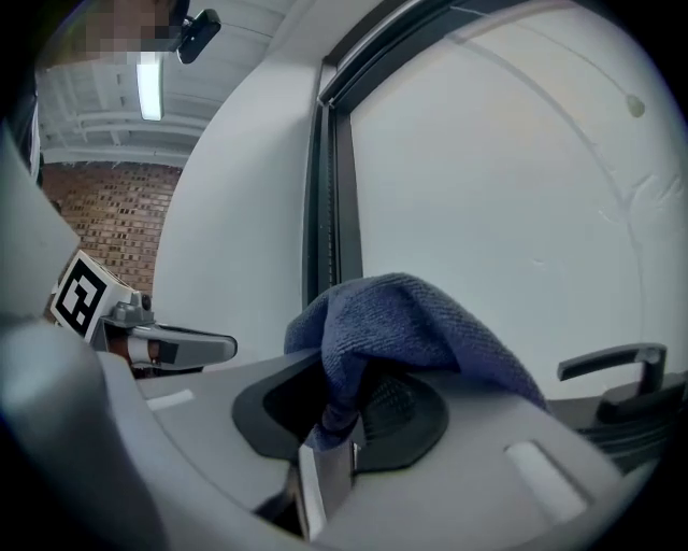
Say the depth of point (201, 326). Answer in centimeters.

approx. 21.0 centimeters

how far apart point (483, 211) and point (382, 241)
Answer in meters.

approx. 0.169 meters

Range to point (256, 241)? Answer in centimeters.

approx. 29.2 centimeters

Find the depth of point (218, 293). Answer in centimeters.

approx. 23.8 centimeters

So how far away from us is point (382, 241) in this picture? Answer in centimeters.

approx. 29.2 centimeters

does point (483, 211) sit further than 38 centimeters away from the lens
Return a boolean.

false

